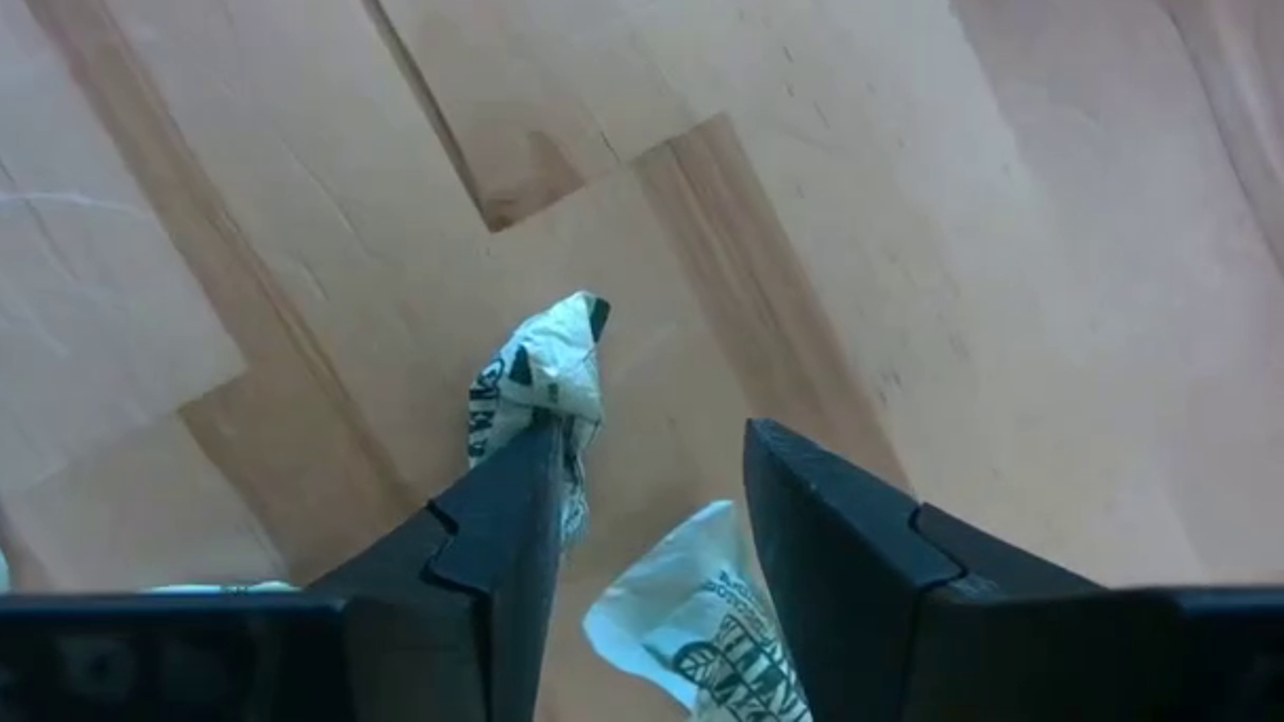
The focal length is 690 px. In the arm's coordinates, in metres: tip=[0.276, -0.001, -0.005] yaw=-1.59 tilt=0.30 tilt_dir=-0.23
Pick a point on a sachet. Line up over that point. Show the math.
Sachet: pixel (545, 385)
Where the gripper would land: (662, 446)
Gap right in the image ~ -0.019 m
Gap up in the image ~ 0.013 m
Image right, in the arm's axes = (cos(yaw), sin(yaw)) = (cos(-1.59), sin(-1.59)) = (-0.019, -1.000)
Image up, in the arm's axes = (-sin(yaw), cos(yaw)) = (1.000, -0.019)
Move = gap right * image right + gap up * image up = -0.019 * (-0.019, -1.000) + 0.013 * (1.000, -0.019) = (0.013, 0.019) m
New position = tip + move = (0.276, -0.001) + (0.013, 0.019) = (0.289, 0.018) m
Distance to move = sqrt(0.013**2 + 0.019**2) = 0.023 m
Lined up to begin with (within 0.02 m)? 0.023 >= 0.02, so no
